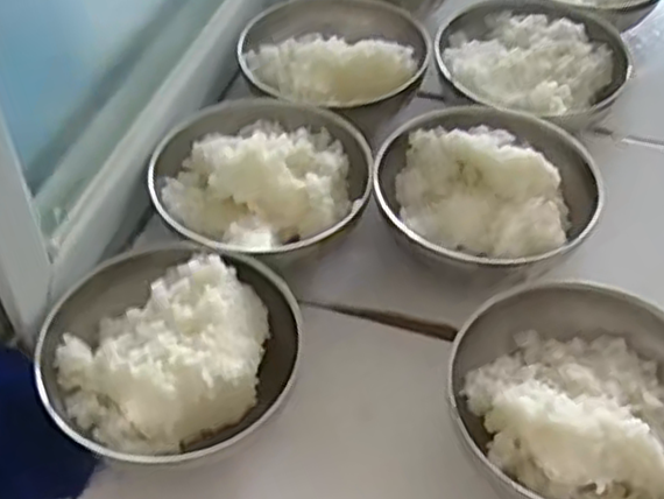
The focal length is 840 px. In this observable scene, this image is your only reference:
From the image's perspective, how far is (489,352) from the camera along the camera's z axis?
1.737 ft

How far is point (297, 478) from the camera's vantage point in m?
0.499

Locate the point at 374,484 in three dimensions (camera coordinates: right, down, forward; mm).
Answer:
(25, 140, 502)

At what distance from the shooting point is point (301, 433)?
51.7cm

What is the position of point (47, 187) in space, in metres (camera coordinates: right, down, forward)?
(-0.173, -0.038, 0.510)

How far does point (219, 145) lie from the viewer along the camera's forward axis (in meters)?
0.607

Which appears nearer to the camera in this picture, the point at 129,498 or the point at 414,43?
the point at 129,498

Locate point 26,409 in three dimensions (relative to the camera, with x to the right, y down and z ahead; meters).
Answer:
(-0.179, 0.094, 0.489)

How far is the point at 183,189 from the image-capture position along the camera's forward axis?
600 millimetres

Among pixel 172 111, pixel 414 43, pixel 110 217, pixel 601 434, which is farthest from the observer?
pixel 414 43

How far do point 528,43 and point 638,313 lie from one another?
0.287 m

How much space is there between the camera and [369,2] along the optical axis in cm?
72.1

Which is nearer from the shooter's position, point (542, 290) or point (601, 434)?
point (601, 434)

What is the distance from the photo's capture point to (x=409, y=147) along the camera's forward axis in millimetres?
622

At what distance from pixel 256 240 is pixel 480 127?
0.629 ft

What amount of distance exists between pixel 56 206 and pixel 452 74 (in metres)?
0.323

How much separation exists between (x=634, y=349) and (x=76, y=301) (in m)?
0.348

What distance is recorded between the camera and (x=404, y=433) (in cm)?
52.3

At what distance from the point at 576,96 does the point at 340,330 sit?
0.272 m

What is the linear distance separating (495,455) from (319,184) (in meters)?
0.220

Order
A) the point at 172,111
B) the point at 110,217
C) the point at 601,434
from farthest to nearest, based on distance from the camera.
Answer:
the point at 172,111 > the point at 110,217 > the point at 601,434

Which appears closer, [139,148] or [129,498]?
[129,498]

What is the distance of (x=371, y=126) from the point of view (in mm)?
675
